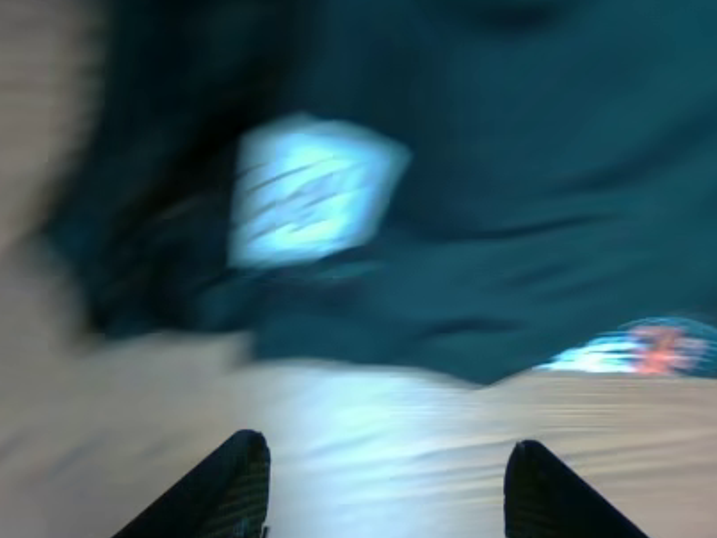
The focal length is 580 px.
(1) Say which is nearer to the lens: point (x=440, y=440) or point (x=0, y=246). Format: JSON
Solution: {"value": "point (x=0, y=246)"}
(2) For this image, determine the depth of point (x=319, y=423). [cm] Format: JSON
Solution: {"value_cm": 24.1}
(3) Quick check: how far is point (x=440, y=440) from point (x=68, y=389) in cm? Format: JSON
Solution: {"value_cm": 15.0}
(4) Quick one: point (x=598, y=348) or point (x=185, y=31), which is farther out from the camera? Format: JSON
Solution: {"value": "point (x=598, y=348)"}
